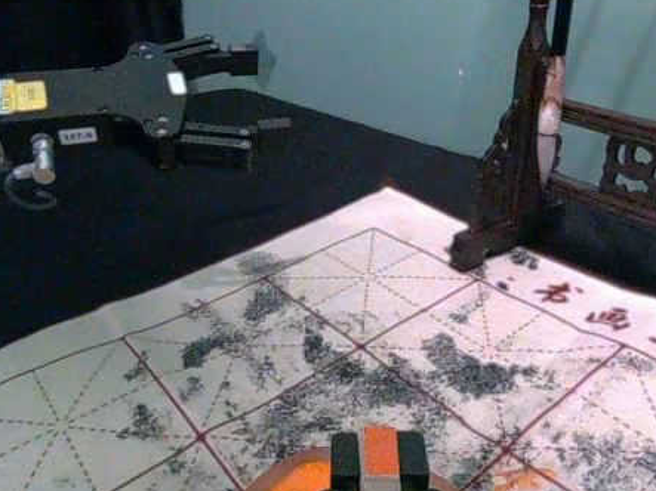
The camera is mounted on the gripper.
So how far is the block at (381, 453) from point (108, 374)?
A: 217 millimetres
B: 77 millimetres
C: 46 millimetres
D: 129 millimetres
A: 217 millimetres
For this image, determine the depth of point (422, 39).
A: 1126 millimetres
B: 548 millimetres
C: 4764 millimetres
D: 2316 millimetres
B: 548 millimetres
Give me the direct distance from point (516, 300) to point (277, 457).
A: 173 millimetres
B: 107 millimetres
A: 173 millimetres
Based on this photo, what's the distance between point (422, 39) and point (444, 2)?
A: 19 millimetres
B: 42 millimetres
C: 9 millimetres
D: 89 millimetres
B: 42 millimetres
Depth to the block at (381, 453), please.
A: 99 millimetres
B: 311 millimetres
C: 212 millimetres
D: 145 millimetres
D: 145 millimetres
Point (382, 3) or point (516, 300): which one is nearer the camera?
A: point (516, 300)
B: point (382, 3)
A: point (516, 300)
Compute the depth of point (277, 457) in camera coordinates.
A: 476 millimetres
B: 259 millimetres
B: 259 millimetres
